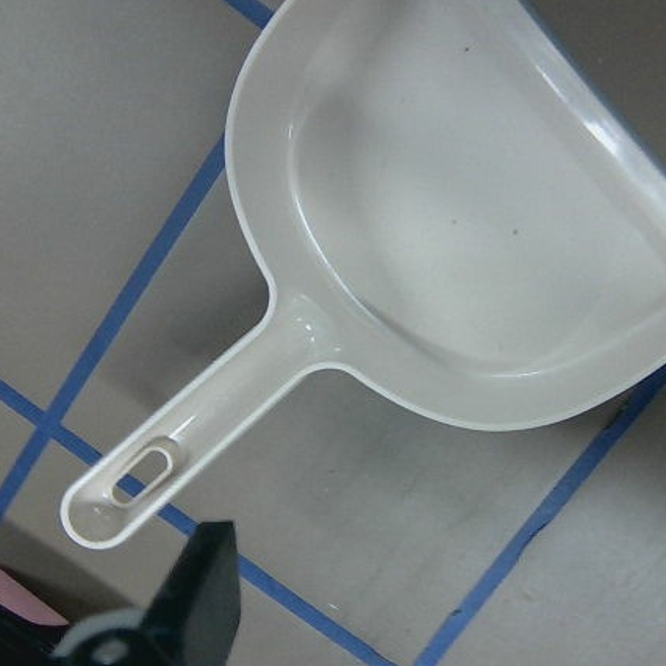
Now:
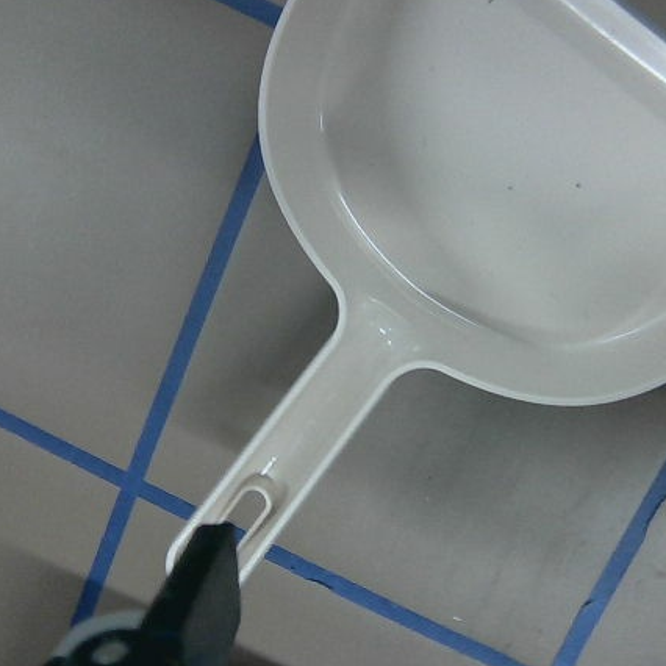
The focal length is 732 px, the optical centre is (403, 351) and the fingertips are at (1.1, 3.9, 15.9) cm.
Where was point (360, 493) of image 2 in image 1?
[262, 473]
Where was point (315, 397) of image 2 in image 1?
[235, 376]
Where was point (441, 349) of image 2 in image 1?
[360, 355]
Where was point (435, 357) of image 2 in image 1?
[352, 361]
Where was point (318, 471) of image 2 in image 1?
[222, 445]
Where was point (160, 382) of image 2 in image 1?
[94, 332]
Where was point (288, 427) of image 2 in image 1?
[202, 399]
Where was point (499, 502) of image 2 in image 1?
[392, 506]
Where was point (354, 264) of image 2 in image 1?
[293, 261]
